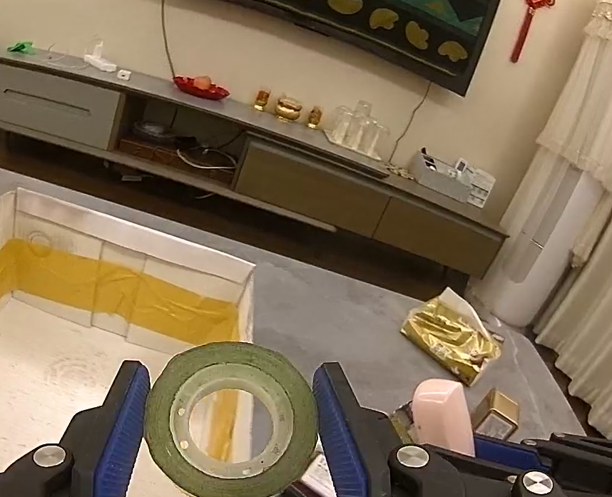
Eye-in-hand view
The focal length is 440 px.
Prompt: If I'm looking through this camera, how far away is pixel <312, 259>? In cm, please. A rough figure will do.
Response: That's 175 cm.

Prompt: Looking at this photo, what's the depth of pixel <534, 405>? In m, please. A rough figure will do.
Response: Looks like 0.59 m.

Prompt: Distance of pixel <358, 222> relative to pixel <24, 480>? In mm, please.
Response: I'd say 1659 mm.

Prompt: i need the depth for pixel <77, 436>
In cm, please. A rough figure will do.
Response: Approximately 8 cm.

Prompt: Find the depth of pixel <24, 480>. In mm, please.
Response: Maybe 60 mm.

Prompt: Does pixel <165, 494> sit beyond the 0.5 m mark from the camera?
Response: nope

